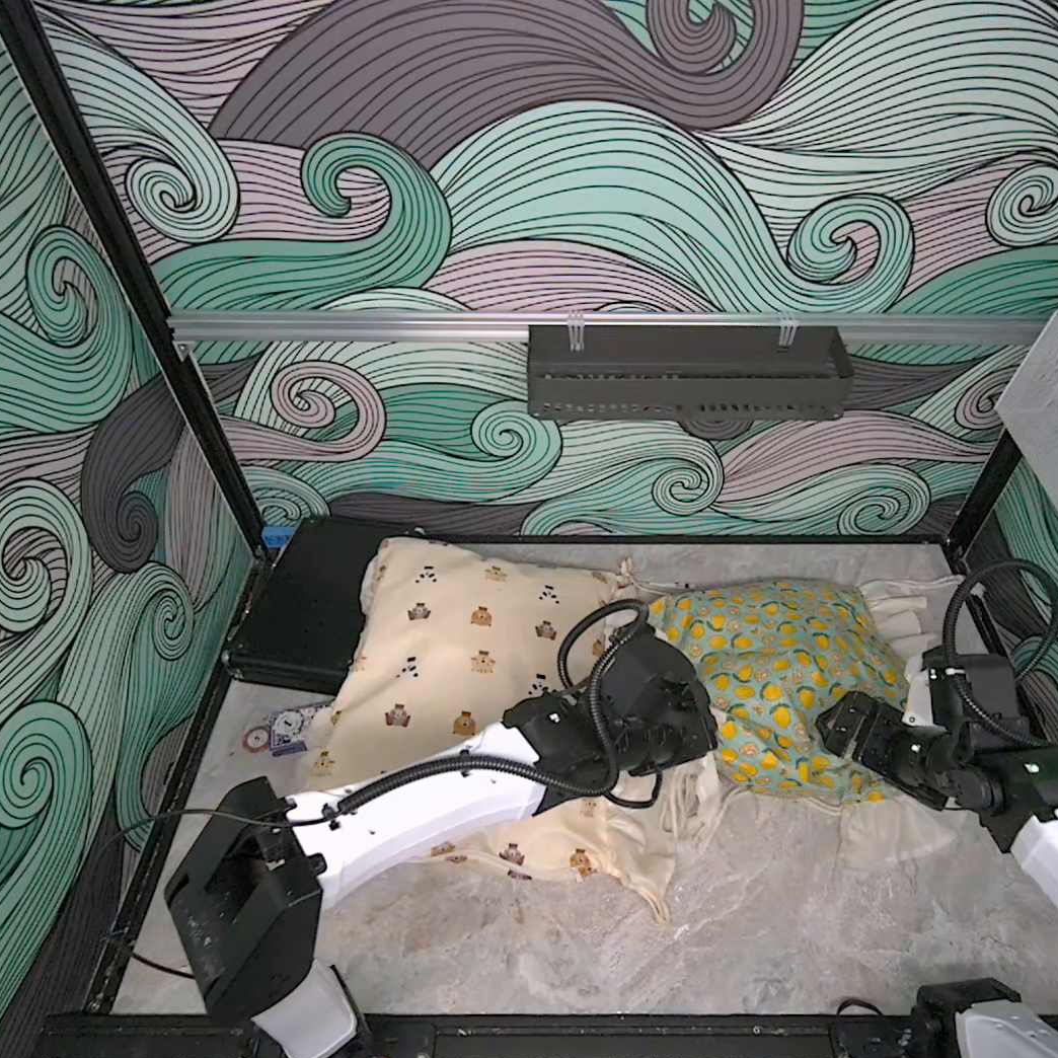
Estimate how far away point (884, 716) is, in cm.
71.4
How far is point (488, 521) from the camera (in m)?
1.244
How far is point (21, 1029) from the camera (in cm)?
74.5
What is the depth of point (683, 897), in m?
0.862
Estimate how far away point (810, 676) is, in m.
0.907
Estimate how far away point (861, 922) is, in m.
0.841
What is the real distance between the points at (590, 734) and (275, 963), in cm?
26.1
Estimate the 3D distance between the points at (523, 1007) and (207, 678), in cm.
68.1
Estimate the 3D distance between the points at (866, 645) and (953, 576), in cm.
31.6
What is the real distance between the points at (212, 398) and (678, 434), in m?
0.693
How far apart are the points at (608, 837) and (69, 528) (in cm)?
71.1
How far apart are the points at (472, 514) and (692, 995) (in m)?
0.782
